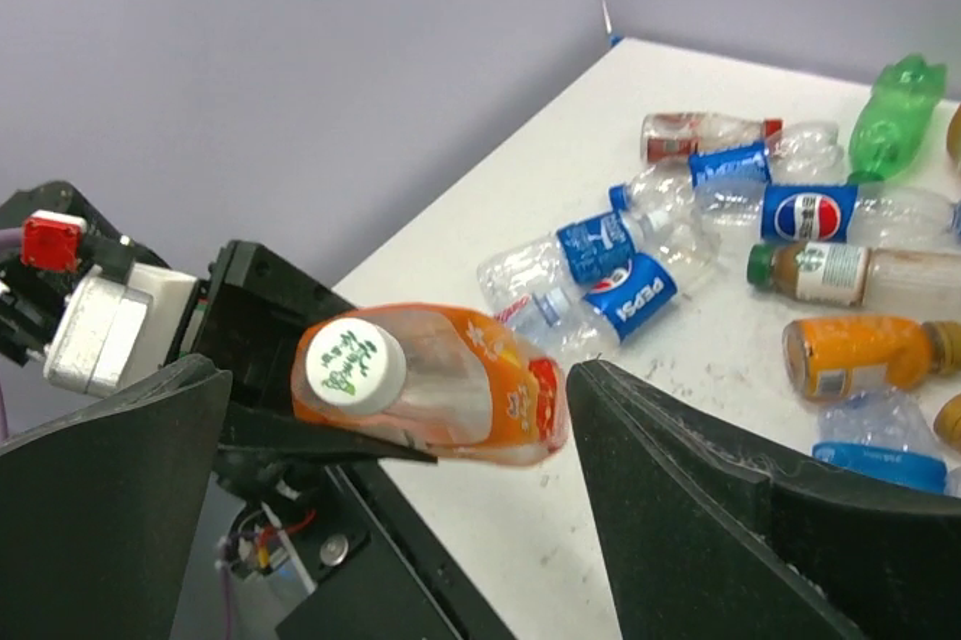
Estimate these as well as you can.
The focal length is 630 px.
Measured against the claw, the white cap at (354,354) lies left.
In the pointing direction, the distance still to close between the jaws and the white cap at (354,354) is 1.2 inches.
